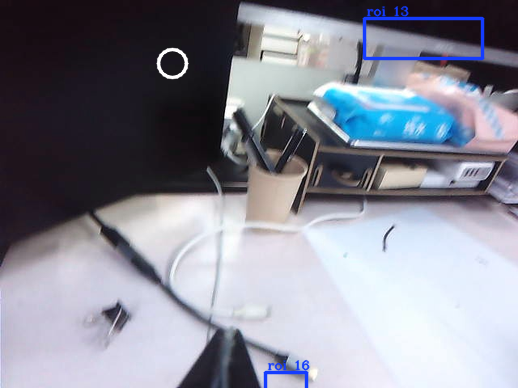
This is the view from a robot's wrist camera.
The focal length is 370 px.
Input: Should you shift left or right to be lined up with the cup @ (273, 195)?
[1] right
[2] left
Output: [1] right
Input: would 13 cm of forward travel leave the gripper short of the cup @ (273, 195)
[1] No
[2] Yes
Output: [2] Yes
